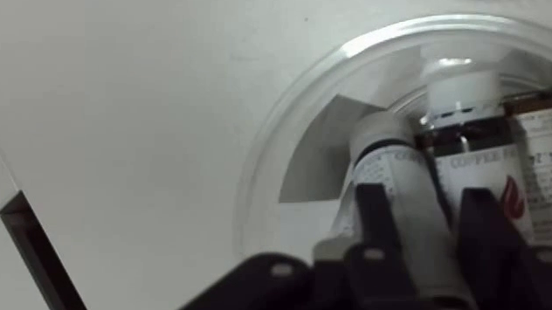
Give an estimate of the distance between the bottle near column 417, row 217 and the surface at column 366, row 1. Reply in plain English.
I get 108 millimeters.
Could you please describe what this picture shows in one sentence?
A dark gripper is reaching over a clear round container holding small bottles with white caps and printed labels, set on a pale surface.
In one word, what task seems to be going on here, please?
Grasping
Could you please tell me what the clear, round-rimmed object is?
It is a transparent bowl or similar round container.
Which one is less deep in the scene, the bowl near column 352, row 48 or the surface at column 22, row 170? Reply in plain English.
The bowl near column 352, row 48 is nearer the lens.
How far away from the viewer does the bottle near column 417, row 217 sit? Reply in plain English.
Maybe 163 millimeters.
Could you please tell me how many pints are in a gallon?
There are 8 pints in a gallon.
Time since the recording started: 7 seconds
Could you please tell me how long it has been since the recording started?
It has been 7 seconds since the recording started.
